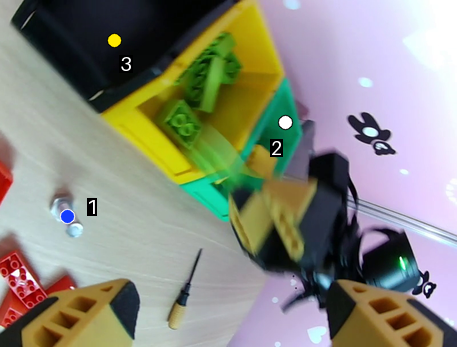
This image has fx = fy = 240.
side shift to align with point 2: Right: 0.08 m.
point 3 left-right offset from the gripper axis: Left: 0.11 m.
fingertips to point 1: 0.15 m.
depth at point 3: 0.17 m.
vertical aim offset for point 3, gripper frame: Up: 0.12 m.
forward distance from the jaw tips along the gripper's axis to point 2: 0.29 m.
